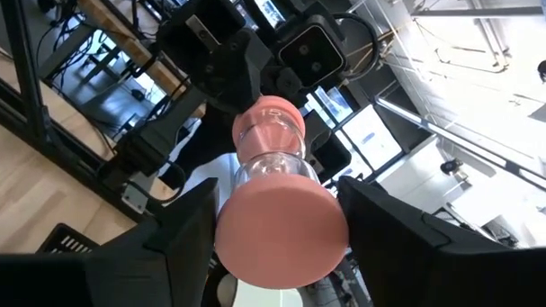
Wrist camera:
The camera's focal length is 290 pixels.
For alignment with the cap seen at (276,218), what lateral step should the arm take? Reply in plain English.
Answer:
0.004 meters left to line up with the cap seen at (276,218).
